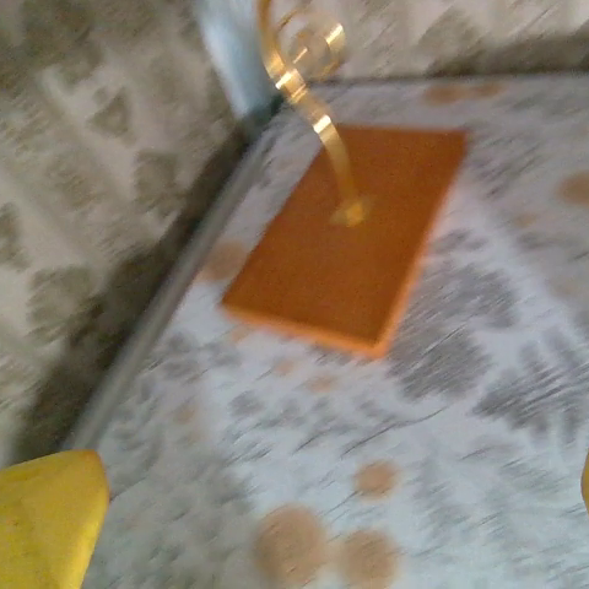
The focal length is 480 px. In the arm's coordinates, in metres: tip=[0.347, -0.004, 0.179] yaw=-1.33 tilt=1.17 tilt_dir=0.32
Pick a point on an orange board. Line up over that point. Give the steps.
Orange board: pixel (349, 246)
Going straight down, the gripper lands: below the image
Offset right in the image: about -0.018 m
Offset up in the image: about 0.210 m
Image right, in the arm's axes = (cos(yaw), sin(yaw)) = (cos(-1.33), sin(-1.33)) = (0.238, -0.971)
Image up, in the arm's axes = (-sin(yaw), cos(yaw)) = (0.971, 0.238)
Move = offset right * image right + offset up * image up = -0.018 * (0.238, -0.971) + 0.210 * (0.971, 0.238) = (0.200, 0.067) m
New position = tip + move = (0.347, -0.004) + (0.200, 0.067) = (0.547, 0.063) m
Length of the move = sqrt(0.200^2 + 0.067^2) = 0.211 m
Already lined up (within 0.02 m)? 0.211 >= 0.02, so no
